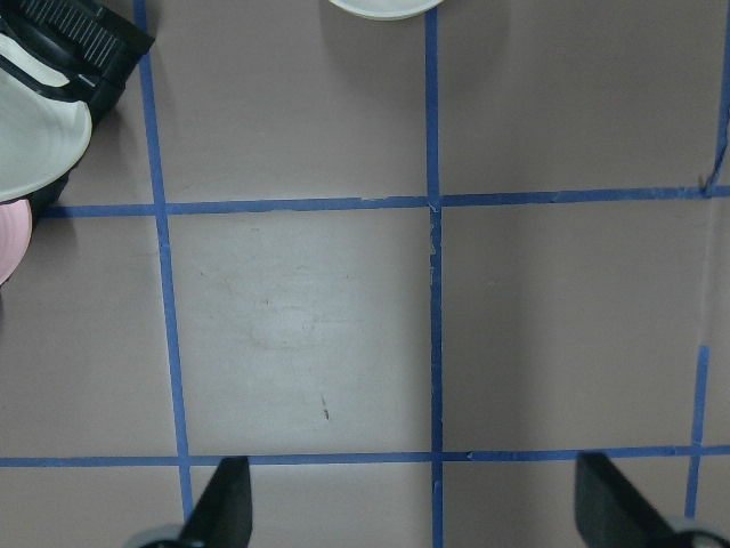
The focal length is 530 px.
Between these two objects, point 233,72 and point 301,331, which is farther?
point 301,331

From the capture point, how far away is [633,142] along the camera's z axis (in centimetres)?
44.6

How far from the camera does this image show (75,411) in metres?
0.50

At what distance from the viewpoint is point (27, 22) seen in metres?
0.42

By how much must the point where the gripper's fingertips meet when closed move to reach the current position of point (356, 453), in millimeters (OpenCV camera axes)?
(-23, 111, 343)

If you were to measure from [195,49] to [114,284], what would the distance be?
0.715 feet

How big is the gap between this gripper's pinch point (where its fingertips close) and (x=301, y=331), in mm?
331

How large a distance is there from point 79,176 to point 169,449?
0.26 meters

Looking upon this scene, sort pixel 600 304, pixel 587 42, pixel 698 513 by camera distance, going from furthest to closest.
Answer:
pixel 698 513 > pixel 600 304 > pixel 587 42

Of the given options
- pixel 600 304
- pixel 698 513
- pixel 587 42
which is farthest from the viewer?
pixel 698 513

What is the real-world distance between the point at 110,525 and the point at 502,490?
1.269 feet

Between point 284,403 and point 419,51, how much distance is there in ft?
1.09

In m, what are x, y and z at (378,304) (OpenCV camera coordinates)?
(0.009, 0.025, 0.477)

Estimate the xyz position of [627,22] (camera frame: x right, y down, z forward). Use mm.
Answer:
(211, -207, 429)

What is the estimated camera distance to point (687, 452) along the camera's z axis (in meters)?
0.49

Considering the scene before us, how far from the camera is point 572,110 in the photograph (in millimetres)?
443

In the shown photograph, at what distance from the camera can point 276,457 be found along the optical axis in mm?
506

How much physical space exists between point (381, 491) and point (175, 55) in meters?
0.43

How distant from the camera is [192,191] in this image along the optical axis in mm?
462

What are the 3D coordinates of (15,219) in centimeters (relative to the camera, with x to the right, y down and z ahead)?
(-28.8, -4.6, 43.1)

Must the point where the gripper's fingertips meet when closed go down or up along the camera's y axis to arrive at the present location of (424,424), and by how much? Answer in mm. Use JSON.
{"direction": "down", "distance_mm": 81}

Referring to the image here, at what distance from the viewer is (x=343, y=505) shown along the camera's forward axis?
0.51 meters

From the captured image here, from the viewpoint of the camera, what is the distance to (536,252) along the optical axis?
465 millimetres

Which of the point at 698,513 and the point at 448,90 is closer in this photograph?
the point at 448,90

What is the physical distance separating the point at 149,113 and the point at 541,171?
338mm

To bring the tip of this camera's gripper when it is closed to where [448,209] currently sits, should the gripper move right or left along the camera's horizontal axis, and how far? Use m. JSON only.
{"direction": "right", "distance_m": 0.058}

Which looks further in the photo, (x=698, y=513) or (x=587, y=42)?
(x=698, y=513)
